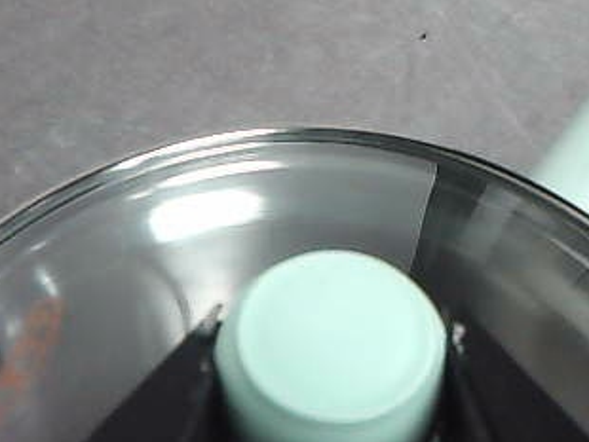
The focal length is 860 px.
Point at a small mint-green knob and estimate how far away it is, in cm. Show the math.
Location: (329, 351)
Endpoints: (219, 368), (441, 368)
Size in pixels = 441 - 219 = 222 px
True size ≈ 2.7 cm
Distance = focal length × true size / size in pixels = 860 × 2.7 / 222 = 10.5 cm
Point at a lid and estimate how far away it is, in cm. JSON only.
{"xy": [18, 349], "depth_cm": 17.2}
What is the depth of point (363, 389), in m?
0.103
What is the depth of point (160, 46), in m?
0.433
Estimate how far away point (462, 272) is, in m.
0.196
